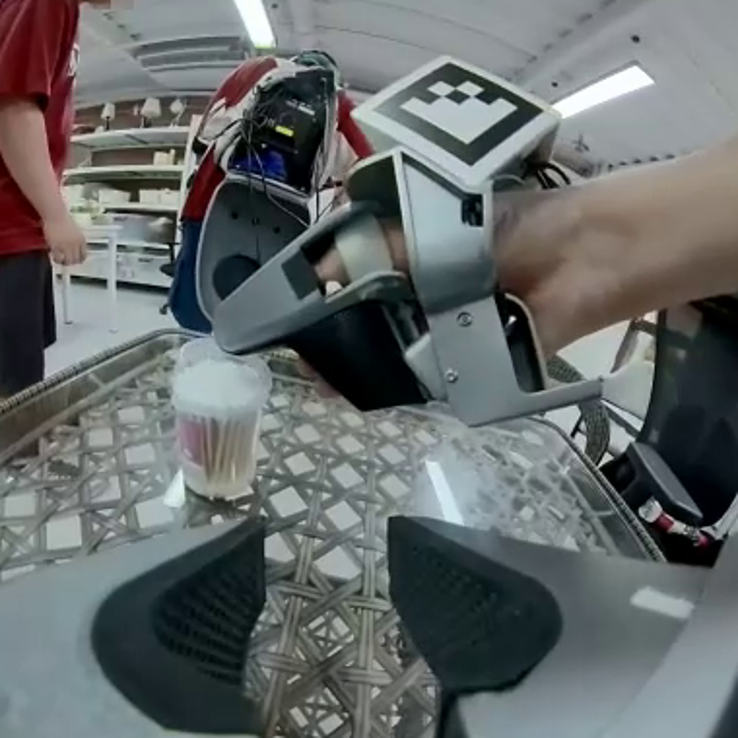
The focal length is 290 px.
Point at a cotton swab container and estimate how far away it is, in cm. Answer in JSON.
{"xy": [220, 391], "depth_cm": 16.5}
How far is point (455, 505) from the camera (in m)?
0.234
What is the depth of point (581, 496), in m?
0.258
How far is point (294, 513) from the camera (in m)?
0.202
